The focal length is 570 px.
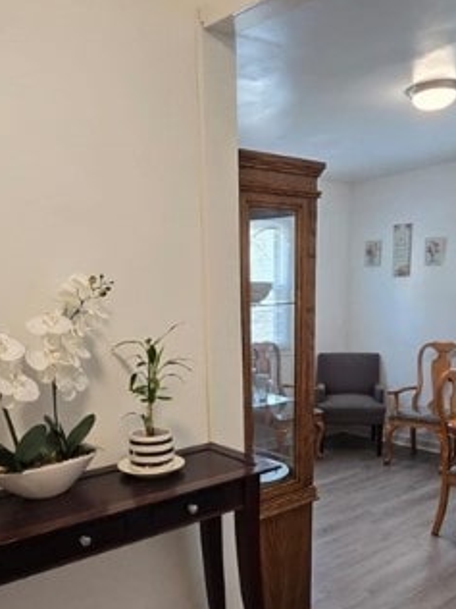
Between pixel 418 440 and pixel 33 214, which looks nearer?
pixel 33 214

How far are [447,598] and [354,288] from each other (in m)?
3.69

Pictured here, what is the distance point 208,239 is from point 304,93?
162cm

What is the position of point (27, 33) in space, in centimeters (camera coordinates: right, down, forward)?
(-52, -67, 180)

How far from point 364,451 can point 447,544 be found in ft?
6.77

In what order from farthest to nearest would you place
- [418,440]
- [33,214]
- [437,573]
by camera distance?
1. [418,440]
2. [437,573]
3. [33,214]

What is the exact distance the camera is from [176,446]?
2020 mm

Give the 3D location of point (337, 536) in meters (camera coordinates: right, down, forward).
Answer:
(0.65, 1.39, 3.13)

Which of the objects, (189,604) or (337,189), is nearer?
(189,604)

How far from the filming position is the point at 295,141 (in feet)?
14.5

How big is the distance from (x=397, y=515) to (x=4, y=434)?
8.66ft

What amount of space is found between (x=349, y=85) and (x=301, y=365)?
1.64 m

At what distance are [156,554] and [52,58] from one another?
5.08 ft

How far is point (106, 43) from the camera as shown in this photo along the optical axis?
1.93m

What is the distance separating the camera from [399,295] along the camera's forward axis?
530 centimetres

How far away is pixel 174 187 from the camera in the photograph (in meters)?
2.04

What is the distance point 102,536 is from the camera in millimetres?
1468

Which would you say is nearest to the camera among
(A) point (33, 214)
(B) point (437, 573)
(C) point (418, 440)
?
(A) point (33, 214)

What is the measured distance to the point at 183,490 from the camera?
1.60 m

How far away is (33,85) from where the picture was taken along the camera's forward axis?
1.80 metres

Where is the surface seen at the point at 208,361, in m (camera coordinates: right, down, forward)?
(-0.06, 0.23, 2.09)

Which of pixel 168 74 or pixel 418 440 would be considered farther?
pixel 418 440

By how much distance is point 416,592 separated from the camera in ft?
7.96
